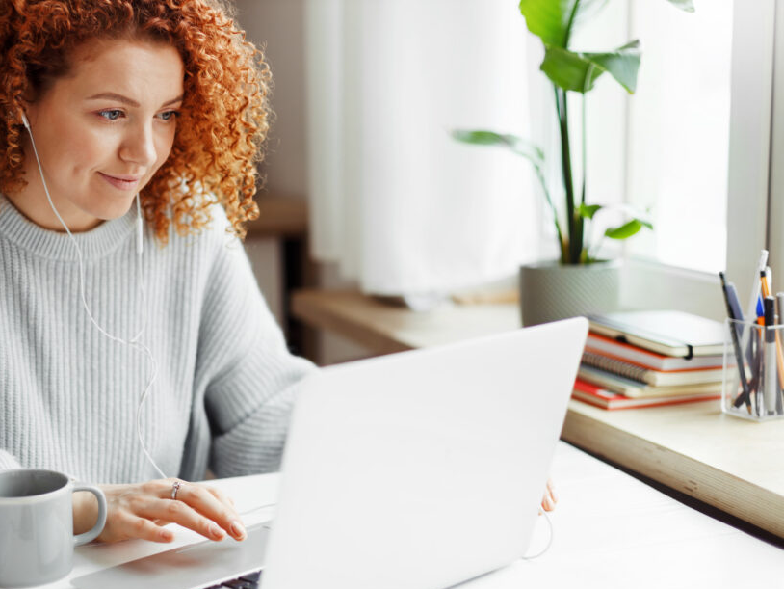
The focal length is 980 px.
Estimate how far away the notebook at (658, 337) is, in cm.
132.0
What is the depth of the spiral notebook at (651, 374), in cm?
126.8
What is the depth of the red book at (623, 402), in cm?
127.2
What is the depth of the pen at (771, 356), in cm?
112.8
